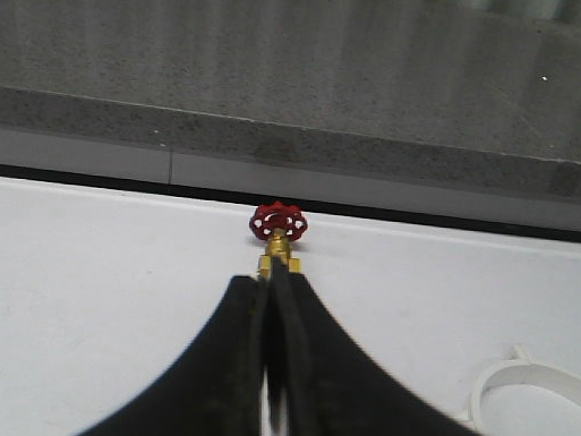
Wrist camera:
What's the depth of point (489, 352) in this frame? Roughly 45.7 centimetres.
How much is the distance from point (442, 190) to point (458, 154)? Just about 4.8 centimetres.
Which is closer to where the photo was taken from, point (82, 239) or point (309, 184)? Point (82, 239) sits closer.
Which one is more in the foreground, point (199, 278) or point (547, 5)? The nearer one is point (199, 278).
